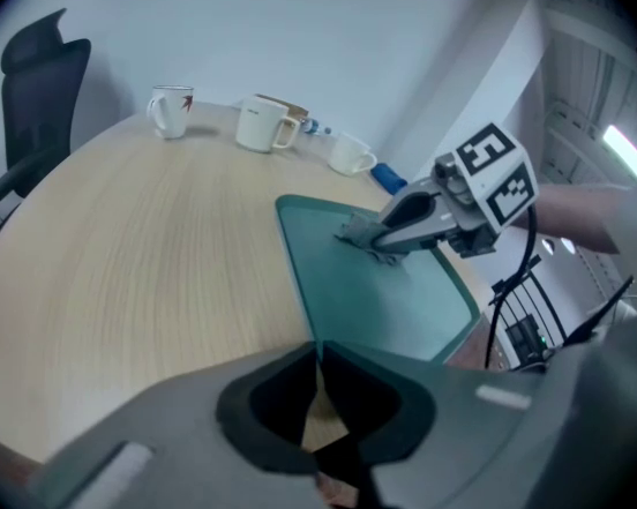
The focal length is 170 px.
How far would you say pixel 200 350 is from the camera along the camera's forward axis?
8.4 cm

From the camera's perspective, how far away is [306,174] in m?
0.326

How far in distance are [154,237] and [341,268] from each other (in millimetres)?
182

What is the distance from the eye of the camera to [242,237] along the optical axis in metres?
0.158

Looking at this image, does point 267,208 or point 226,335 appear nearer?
point 226,335

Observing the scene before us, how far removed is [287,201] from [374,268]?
140 millimetres

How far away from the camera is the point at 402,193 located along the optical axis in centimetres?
21.8

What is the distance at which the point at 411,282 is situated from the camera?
23.2 cm

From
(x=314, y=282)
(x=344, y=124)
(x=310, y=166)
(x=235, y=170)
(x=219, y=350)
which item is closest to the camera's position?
(x=219, y=350)

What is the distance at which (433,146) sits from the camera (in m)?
0.862

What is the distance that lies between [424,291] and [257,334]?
232 mm

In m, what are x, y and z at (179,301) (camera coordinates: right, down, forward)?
(-0.094, 0.032, 0.096)

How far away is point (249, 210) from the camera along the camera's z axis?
0.615ft

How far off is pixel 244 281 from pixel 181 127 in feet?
1.113

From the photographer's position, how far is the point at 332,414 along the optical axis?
92 millimetres

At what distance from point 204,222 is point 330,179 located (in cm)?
28.9

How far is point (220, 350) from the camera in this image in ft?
0.296

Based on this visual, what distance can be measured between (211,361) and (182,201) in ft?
0.532

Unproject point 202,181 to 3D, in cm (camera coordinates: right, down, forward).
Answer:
(-14.6, -9.4, 18.5)

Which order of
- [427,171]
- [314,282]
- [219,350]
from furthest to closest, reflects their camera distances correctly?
1. [427,171]
2. [314,282]
3. [219,350]

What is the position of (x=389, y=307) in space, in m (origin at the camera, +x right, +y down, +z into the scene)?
(0.078, 0.058, 0.179)

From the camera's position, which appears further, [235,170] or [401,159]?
[401,159]

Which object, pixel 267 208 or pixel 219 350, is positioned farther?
pixel 267 208
